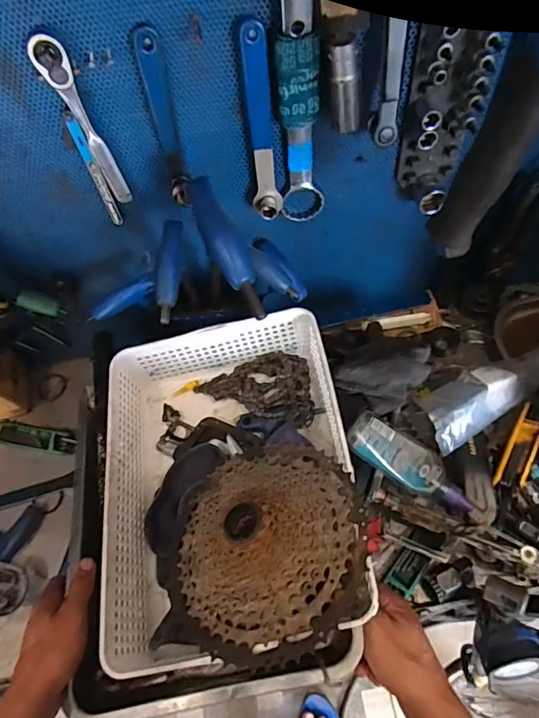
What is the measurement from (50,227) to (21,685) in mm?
450

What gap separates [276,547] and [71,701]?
25.2 centimetres

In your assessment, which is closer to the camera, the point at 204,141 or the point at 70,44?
the point at 70,44

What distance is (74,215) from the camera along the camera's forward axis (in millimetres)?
536

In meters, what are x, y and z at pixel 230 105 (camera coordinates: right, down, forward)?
(-0.038, -0.247, 0.466)

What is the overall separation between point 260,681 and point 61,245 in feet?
1.653

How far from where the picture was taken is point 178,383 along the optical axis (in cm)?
61.7

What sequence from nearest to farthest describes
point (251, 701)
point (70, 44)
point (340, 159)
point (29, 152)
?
point (70, 44)
point (29, 152)
point (340, 159)
point (251, 701)

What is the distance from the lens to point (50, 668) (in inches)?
16.69

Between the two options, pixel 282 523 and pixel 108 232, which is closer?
pixel 282 523

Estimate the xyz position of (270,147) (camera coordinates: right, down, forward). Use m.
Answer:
(0.002, -0.217, 0.490)

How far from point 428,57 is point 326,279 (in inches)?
11.68

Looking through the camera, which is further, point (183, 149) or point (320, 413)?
point (320, 413)

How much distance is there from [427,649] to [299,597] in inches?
5.58

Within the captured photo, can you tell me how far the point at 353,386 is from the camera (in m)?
0.604

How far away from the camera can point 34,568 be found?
595mm

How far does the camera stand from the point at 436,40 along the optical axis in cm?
43.0

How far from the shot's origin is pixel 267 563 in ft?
1.282

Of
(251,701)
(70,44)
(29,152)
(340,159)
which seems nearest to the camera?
(70,44)

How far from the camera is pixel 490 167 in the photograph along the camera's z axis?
315mm

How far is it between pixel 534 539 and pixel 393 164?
45.9cm

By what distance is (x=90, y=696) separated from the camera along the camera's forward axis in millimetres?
450

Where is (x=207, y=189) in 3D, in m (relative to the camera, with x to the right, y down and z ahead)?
(-0.055, -0.151, 0.424)
